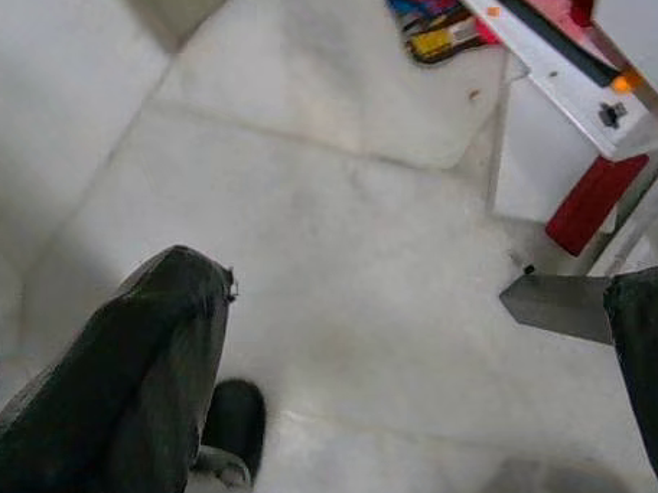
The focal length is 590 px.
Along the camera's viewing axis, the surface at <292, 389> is 0.66 meters out.
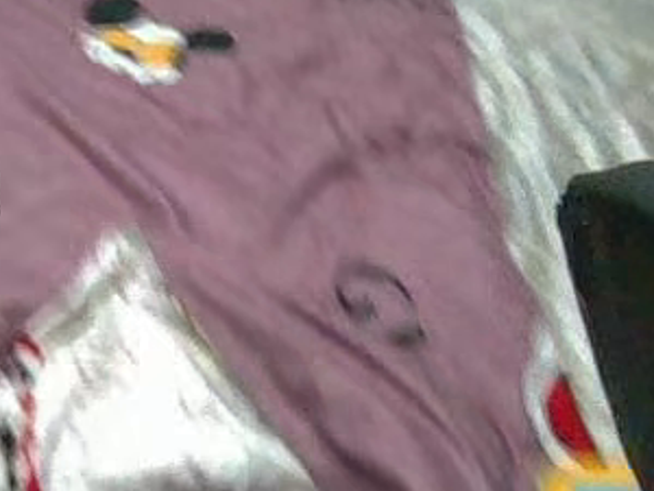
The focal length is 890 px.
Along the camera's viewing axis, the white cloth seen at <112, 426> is 0.41 meters out.
